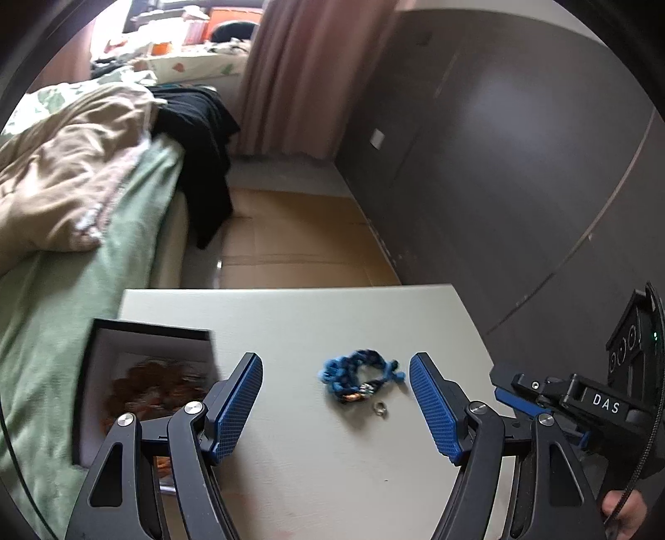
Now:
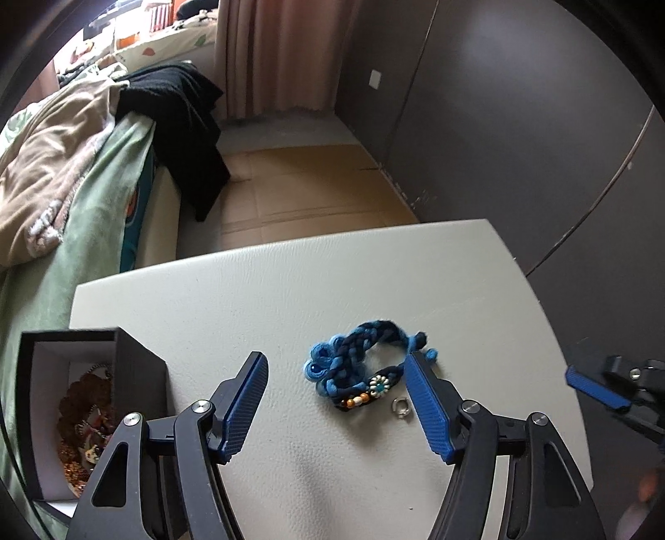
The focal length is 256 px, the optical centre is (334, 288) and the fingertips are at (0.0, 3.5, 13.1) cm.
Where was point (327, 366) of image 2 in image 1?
[334, 374]
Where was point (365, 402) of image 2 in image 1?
[358, 399]
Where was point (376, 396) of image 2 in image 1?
[365, 397]
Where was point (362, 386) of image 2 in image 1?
[356, 389]
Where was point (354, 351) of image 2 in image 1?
[352, 366]
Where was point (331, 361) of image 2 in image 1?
[337, 371]
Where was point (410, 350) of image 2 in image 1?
[387, 371]
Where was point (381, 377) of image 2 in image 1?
[368, 385]
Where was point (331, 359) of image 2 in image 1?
[338, 369]
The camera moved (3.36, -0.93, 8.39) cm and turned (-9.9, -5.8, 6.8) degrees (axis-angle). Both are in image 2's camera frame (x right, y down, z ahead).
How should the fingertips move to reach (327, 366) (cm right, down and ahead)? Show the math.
In image 1: (334, 374)
Lens distortion: small
Corrected for the turn = (334, 374) rotated by (9.9, 5.8, -6.8) degrees = (367, 325)
Disparity in y = 325 - 366 = -41 px
Pixels from centre = 325 - 288 = 37 px
Depth = (focal length * move down - pixels from centre * move ahead) / disparity = (256 * (-0.93) - 37 * 8.39) / (-41) = (-238.08 - 310.43) / (-41) = -548.51 / (-41) = 13.4 cm
Right of the camera = (x - centre x) * depth / focal length = (327 - 334) * 13.4 / 256 = -0.4 cm
Down from the camera = (y - centre y) * depth / focal length = (366 - 288) * 13.4 / 256 = 4.1 cm
From the fingertips = (right, down, depth) - fingertips = (-0.4, 4.1, 13.4) - (0.0, 3.5, 13.1) = (-0.4, 0.6, 0.3) cm
Between the fingers? yes
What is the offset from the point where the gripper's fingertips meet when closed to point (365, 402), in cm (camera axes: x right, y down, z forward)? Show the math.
In image 1: (358, 399)
Lens distortion: small
Corrected for the turn = (358, 399) rotated by (9.9, 5.8, -6.8) degrees = (392, 346)
Disparity in y = 346 - 402 = -56 px
Pixels from centre = 346 - 288 = 58 px
Depth = (focal length * move down - pixels from centre * move ahead) / disparity = (256 * (-0.93) - 58 * 8.39) / (-56) = (-238.08 - 486.62) / (-56) = -724.7 / (-56) = 12.9 cm
Right of the camera ≈ 1.7 cm
Down from the camera ≈ 6.2 cm
From the fingertips = (right, down, depth) - fingertips = (1.7, 6.2, 12.9) - (0.0, 3.5, 13.1) = (1.7, 2.7, -0.2) cm
Between the fingers? no
